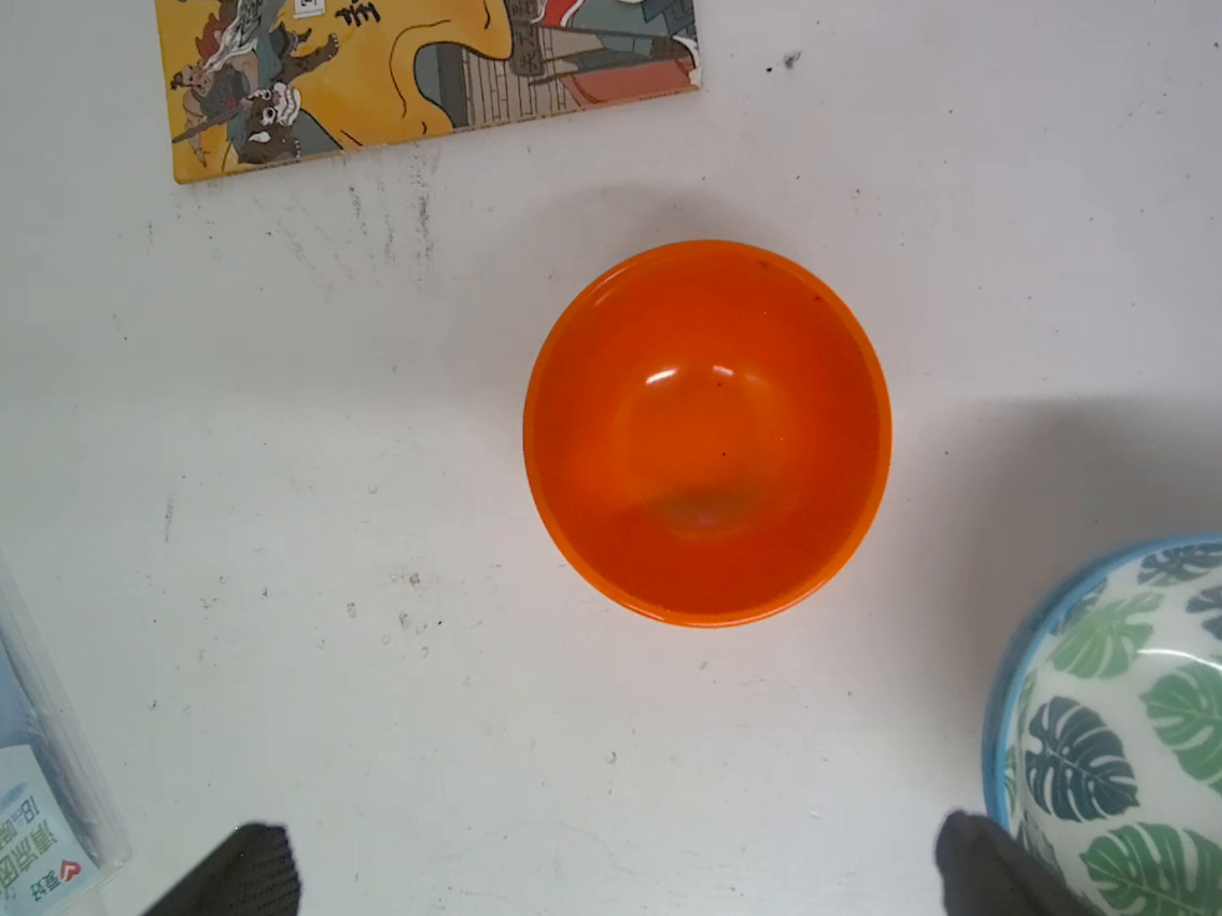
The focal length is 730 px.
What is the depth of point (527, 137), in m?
0.302
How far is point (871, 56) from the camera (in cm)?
28.9
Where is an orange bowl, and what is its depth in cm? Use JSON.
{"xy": [707, 433], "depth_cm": 26.6}
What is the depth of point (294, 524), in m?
0.291
